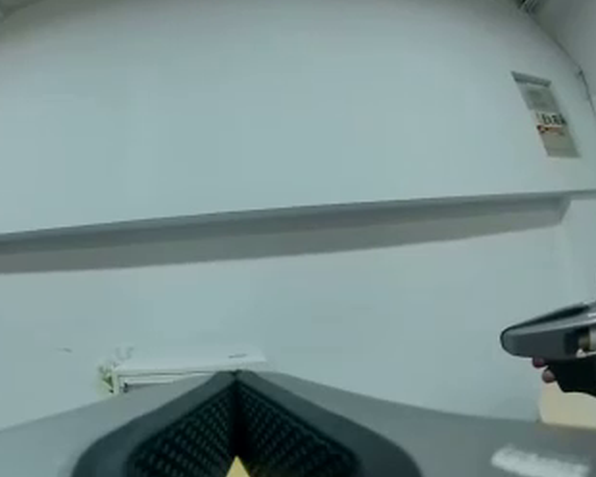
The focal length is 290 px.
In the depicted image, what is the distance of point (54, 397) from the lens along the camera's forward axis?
872mm

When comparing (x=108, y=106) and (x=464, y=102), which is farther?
(x=464, y=102)

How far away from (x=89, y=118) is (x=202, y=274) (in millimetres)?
853

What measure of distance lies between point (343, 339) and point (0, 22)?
2794 mm

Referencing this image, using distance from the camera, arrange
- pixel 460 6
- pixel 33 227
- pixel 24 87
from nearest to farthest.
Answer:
pixel 33 227
pixel 24 87
pixel 460 6

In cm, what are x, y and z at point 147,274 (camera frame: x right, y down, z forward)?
(-60.2, 14.9, 105.9)

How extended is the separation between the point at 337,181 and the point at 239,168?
373mm

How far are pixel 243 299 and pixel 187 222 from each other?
378 mm

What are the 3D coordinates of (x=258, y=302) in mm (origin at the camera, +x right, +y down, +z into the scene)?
(-149, 255, 1125)

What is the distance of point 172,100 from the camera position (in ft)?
3.490

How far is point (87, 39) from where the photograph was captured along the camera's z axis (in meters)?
1.068

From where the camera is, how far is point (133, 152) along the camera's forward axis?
0.990 metres

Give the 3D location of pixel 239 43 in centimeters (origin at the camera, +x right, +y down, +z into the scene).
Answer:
(-23.5, -91.4, 118.3)

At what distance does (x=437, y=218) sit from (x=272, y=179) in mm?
807

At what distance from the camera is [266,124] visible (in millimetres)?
1109

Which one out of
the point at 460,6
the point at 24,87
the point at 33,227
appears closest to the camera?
the point at 33,227

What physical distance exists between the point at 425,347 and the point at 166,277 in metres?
1.133

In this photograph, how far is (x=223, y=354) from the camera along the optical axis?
0.784 m

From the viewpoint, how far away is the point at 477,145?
129.1 centimetres

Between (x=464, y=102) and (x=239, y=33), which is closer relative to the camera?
(x=239, y=33)

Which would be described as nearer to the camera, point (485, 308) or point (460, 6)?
point (485, 308)

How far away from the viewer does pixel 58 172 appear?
91.6cm

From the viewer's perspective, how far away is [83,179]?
0.932 metres
